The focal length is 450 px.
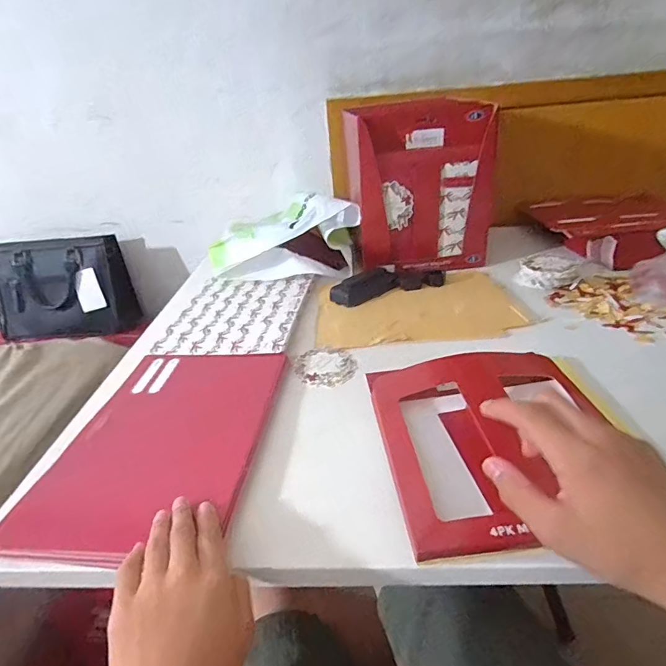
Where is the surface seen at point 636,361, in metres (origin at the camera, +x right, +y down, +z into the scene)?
(0.322, 0.031, 0.478)

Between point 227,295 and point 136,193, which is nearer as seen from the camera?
point 227,295

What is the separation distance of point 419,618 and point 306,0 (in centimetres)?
92.5

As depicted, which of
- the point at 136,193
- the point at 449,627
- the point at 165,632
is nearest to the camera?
the point at 165,632

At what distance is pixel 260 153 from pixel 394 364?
2.027ft

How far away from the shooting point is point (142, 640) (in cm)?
24.3

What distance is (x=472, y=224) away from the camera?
28.08 inches

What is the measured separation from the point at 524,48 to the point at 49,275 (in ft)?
3.351

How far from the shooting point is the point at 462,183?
0.675 meters

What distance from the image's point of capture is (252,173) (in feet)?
3.075

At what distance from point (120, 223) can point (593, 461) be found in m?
1.012

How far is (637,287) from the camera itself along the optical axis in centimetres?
60.8

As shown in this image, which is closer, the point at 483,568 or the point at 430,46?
the point at 483,568

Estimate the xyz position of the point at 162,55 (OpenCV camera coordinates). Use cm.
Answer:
(-32.9, -53.5, 86.8)

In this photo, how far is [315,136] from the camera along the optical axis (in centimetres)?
89.4

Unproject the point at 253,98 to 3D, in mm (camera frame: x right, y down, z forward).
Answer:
(-156, -460, 882)

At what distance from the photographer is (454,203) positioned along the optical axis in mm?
689

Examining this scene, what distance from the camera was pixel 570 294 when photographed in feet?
2.039

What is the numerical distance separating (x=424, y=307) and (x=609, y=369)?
0.749ft

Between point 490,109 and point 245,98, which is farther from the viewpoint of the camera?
point 245,98

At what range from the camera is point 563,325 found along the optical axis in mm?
565

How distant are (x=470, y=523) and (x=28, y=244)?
0.987 meters

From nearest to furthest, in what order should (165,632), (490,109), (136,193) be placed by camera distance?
(165,632) < (490,109) < (136,193)
